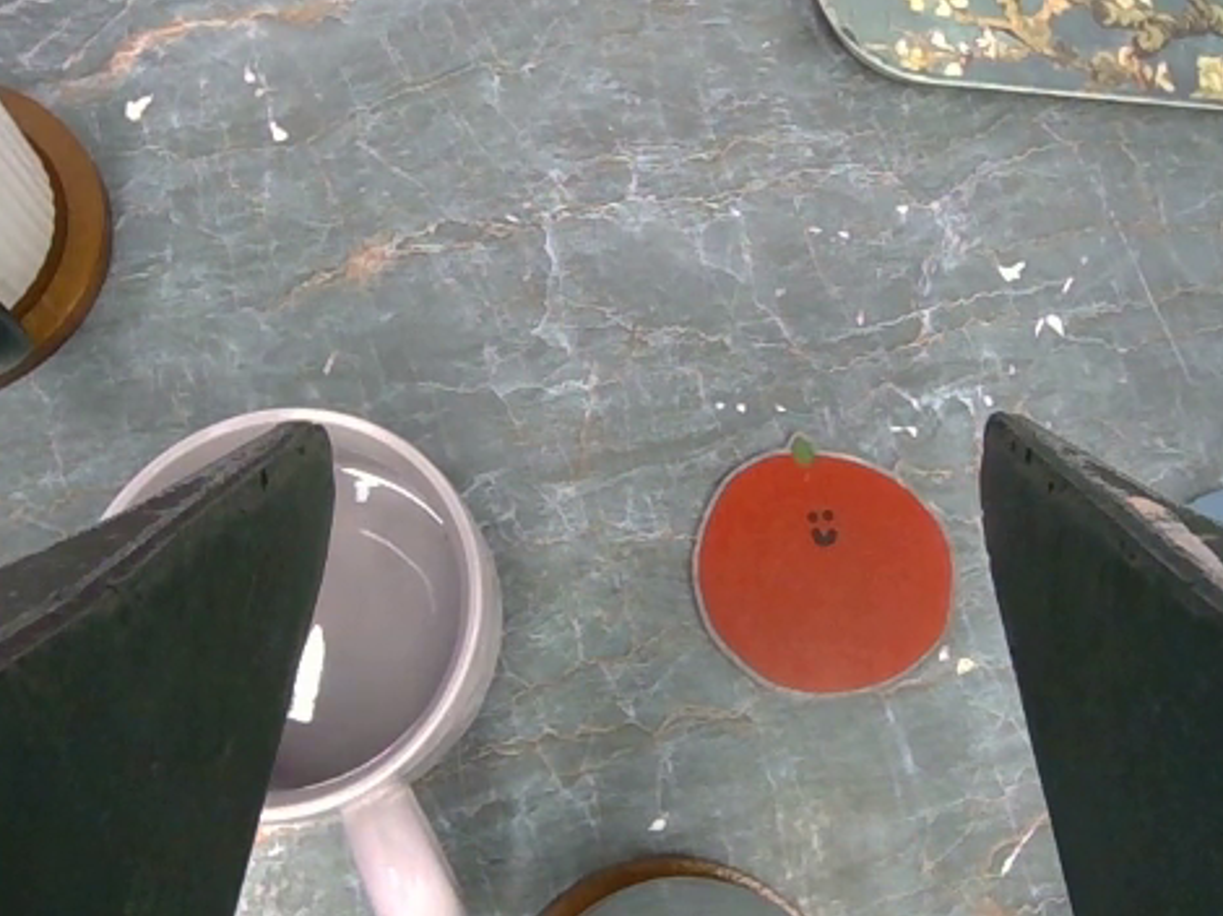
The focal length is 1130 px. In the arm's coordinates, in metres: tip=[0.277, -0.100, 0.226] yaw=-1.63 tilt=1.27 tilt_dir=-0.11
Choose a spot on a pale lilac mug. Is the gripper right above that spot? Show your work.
Pale lilac mug: at (378, 615)
Spot straight below the gripper: (539, 624)
Offset right in the picture ≈ -0.048 m
Offset up in the picture ≈ 0.001 m
Picture right, in the arm's axes = (cos(yaw), sin(yaw)) = (cos(-1.63), sin(-1.63)) = (-0.059, -0.998)
Picture up, in the arm's axes = (-sin(yaw), cos(yaw)) = (0.998, -0.059)
Move = offset right * picture right + offset up * picture up = -0.048 * (-0.059, -0.998) + 0.001 * (0.998, -0.059) = (0.004, 0.048) m
Target = tip + move = (0.277, -0.100) + (0.004, 0.048) = (0.281, -0.052) m
Length of the move = sqrt(0.004^2 + 0.048^2) = 0.048 m
Lined up (within 0.02 m)? 0.048 >= 0.02, so no
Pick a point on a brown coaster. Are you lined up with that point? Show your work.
Brown coaster: at (53, 264)
Spot straight below the gripper: (539, 624)
Offset right in the picture ≈ -0.154 m
Offset up in the picture ≈ 0.103 m
Picture right, in the arm's axes = (cos(yaw), sin(yaw)) = (cos(-1.63), sin(-1.63)) = (-0.059, -0.998)
Picture up, in the arm's axes = (-sin(yaw), cos(yaw)) = (0.998, -0.059)
Move = offset right * picture right + offset up * picture up = -0.154 * (-0.059, -0.998) + 0.103 * (0.998, -0.059) = (0.112, 0.148) m
Target = tip + move = (0.277, -0.100) + (0.112, 0.148) = (0.389, 0.048) m
Length of the move = sqrt(0.112^2 + 0.148^2) = 0.186 m
Lined up (within 0.02 m)? 0.186 >= 0.02, so no
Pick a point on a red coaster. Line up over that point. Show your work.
Red coaster: at (823, 571)
Spot straight below the gripper: (539, 624)
Offset right in the picture ≈ 0.091 m
Offset up in the picture ≈ 0.017 m
Picture right, in the arm's axes = (cos(yaw), sin(yaw)) = (cos(-1.63), sin(-1.63)) = (-0.059, -0.998)
Picture up, in the arm's axes = (-sin(yaw), cos(yaw)) = (0.998, -0.059)
Move = offset right * picture right + offset up * picture up = 0.091 * (-0.059, -0.998) + 0.017 * (0.998, -0.059) = (0.012, -0.092) m
Target = tip + move = (0.277, -0.100) + (0.012, -0.092) = (0.289, -0.192) m
Length of the move = sqrt(0.012^2 + (-0.092)^2) = 0.093 m
Lined up already (within 0.02 m)? 0.093 >= 0.02, so no
